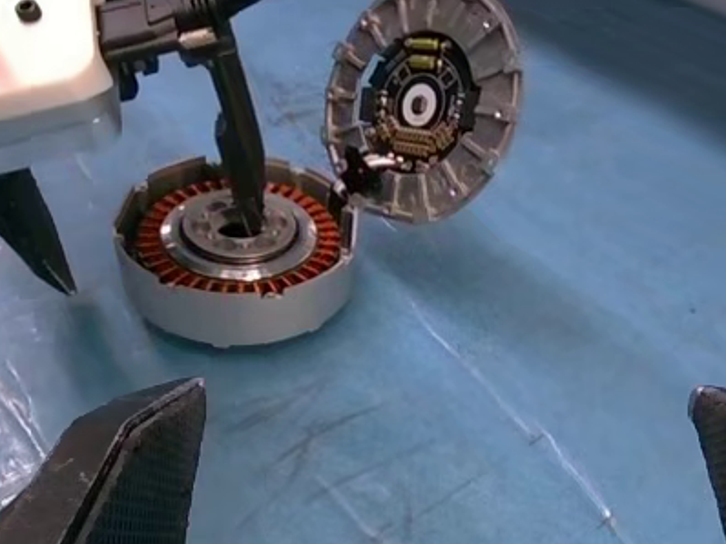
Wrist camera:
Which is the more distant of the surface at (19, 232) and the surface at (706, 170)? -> The surface at (706, 170)
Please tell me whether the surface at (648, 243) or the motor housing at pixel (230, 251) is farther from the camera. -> The surface at (648, 243)
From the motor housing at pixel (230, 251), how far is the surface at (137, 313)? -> Roughly 5.0 centimetres
